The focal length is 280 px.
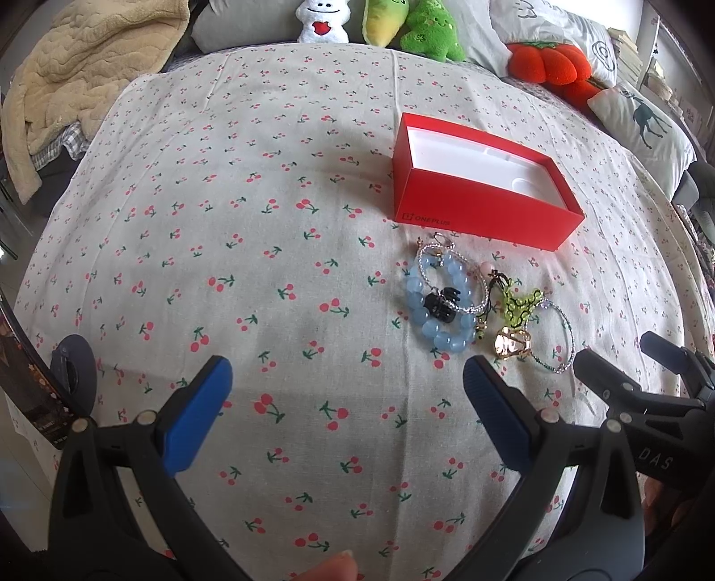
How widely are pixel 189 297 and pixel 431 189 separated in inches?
7.30

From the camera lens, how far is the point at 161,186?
0.22 meters

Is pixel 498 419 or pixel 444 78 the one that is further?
pixel 444 78

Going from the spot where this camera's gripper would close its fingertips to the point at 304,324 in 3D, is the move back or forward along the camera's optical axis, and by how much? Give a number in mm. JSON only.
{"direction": "forward", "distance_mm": 36}

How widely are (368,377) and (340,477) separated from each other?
61mm

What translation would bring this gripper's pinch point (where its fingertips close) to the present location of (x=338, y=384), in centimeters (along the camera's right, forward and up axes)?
(-0.4, 1.6, -2.3)

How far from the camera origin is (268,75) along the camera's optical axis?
1.077ft

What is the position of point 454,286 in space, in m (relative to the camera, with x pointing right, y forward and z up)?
(0.080, 0.191, -0.003)

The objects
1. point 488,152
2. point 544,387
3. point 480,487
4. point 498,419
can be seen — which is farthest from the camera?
point 488,152

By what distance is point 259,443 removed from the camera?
0.12m

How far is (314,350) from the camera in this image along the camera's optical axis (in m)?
0.16

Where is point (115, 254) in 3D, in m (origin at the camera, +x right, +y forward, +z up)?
(-0.210, 0.185, 0.024)

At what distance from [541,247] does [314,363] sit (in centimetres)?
23.3

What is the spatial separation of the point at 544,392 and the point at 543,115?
1.693 ft

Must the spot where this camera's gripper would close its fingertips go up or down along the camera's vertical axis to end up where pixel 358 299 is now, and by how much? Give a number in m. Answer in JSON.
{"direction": "up", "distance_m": 0.023}

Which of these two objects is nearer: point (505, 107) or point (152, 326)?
point (152, 326)

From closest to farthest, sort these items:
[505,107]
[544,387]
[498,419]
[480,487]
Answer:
[498,419], [480,487], [544,387], [505,107]

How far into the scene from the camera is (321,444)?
12.7 centimetres

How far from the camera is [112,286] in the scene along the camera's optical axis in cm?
16.9

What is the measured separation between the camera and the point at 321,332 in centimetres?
16.5

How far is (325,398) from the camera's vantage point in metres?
0.14

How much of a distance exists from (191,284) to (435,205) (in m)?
0.19

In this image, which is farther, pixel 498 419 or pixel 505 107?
pixel 505 107

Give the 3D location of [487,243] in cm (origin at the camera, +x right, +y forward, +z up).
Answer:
(12.2, 21.3, 3.2)

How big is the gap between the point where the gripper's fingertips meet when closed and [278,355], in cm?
4.7

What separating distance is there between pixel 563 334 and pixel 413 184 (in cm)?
17.5

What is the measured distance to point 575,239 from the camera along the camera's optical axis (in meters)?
0.23
